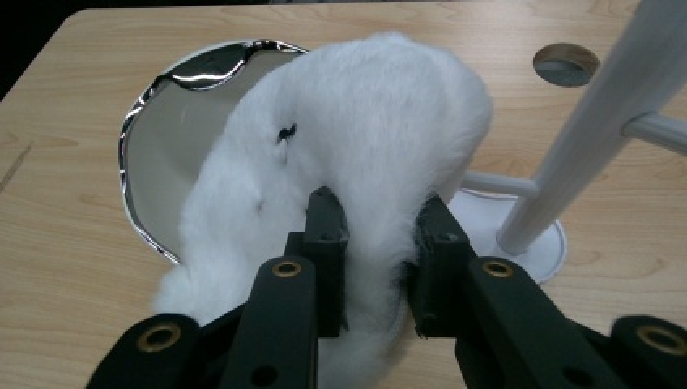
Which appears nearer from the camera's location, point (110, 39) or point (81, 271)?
point (81, 271)

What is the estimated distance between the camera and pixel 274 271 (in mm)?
69

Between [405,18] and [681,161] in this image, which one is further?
[405,18]

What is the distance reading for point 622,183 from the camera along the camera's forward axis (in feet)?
0.762

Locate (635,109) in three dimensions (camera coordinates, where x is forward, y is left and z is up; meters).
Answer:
(0.097, -0.082, 0.024)

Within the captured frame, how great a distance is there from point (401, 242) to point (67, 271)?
0.293 metres

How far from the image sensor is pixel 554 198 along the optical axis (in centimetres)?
14.5

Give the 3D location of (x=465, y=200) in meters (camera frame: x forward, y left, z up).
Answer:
(0.228, -0.080, -0.004)

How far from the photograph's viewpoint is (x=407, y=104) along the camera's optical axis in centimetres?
8.4

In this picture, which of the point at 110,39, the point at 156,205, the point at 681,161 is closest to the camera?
the point at 156,205

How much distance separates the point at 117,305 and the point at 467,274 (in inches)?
10.30

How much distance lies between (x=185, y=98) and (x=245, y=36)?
0.221 m

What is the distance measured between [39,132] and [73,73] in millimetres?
78

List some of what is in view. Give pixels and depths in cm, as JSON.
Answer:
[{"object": "tabletop", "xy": [566, 64], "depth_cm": 28.8}, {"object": "shiny metal bowl", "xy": [153, 104], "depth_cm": 17.6}]

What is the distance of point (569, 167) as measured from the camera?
0.408 feet

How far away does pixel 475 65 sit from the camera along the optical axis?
29.8cm

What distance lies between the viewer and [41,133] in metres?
0.340

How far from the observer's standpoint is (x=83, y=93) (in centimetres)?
35.9
